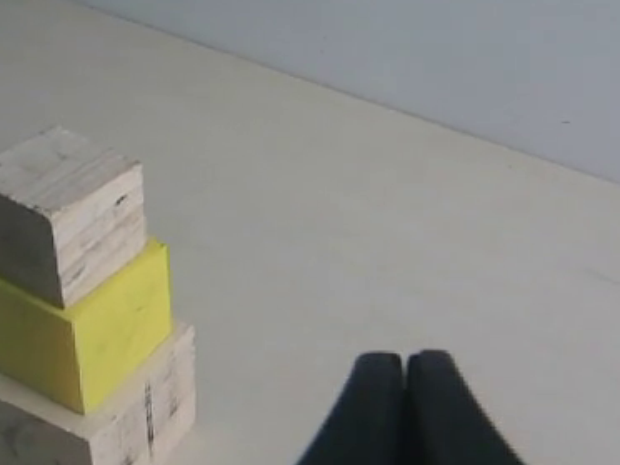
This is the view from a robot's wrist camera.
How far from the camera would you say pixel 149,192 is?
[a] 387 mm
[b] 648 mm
[b] 648 mm
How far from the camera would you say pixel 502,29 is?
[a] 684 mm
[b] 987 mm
[a] 684 mm
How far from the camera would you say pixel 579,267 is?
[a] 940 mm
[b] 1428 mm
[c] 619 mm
[c] 619 mm
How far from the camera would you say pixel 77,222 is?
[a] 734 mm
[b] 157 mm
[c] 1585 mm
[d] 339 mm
[d] 339 mm
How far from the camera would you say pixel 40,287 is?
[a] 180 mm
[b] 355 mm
[b] 355 mm
